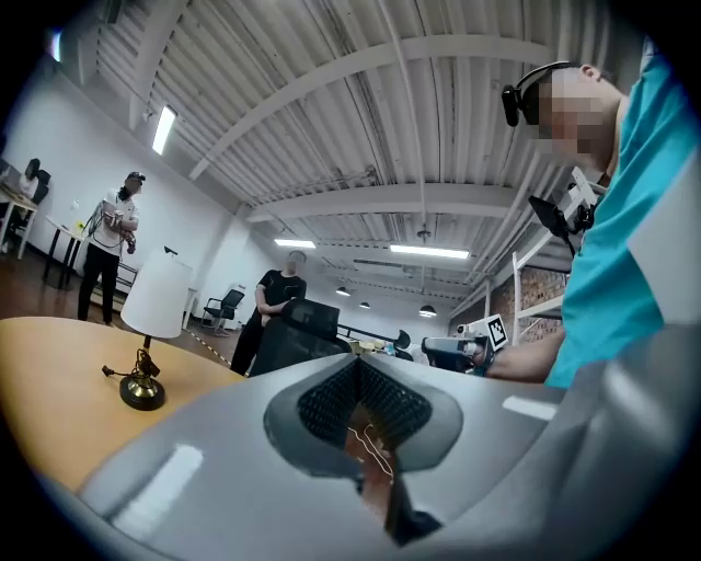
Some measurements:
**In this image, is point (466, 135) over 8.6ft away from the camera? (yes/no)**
No.

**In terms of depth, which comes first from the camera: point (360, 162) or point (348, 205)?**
Point (360, 162) is nearer.

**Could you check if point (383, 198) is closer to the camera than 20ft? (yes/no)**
Yes.

